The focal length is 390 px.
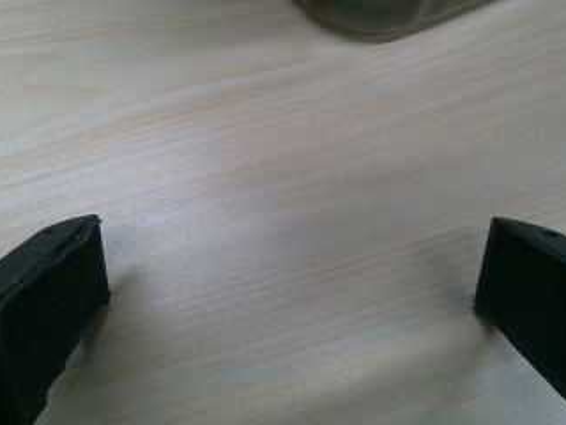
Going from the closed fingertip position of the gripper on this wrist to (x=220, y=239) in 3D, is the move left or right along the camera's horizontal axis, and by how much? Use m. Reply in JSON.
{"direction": "left", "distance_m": 0.019}

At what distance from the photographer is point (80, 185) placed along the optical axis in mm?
110

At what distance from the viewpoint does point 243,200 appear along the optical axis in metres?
0.111

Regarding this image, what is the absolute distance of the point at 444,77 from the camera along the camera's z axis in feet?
0.447

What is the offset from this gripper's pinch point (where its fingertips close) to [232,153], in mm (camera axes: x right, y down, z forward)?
(-17, -26, 4)

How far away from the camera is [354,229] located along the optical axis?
0.358 ft

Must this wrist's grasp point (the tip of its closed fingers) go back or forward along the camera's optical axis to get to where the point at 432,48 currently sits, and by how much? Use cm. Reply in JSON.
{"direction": "forward", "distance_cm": 2.8}

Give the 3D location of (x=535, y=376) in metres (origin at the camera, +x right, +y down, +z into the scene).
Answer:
(0.059, 0.038, 0.094)

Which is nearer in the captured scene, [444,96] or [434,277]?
[434,277]

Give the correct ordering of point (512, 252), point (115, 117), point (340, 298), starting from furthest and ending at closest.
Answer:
point (115, 117) > point (340, 298) > point (512, 252)

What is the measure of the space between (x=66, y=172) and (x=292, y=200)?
0.225 ft

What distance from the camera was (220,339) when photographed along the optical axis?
9.4 centimetres

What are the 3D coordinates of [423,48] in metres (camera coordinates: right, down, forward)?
(0.050, -0.059, 0.142)

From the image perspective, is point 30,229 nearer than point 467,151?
Yes

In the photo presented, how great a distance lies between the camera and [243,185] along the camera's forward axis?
0.371 feet

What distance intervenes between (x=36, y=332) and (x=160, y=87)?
9.1cm

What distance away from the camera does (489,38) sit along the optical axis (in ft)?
0.479

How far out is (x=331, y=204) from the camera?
0.112 metres

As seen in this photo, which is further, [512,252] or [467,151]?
[467,151]

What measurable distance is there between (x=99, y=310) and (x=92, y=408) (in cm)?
2.2

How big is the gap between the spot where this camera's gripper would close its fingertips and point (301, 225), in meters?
0.007

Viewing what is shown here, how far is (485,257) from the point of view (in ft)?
0.285

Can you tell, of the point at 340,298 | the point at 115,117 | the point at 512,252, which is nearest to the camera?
the point at 512,252

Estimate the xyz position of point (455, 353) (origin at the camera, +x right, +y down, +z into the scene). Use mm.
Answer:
(42, 34, 97)

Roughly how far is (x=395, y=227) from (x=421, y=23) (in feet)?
0.283

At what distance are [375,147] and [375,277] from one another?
0.136ft
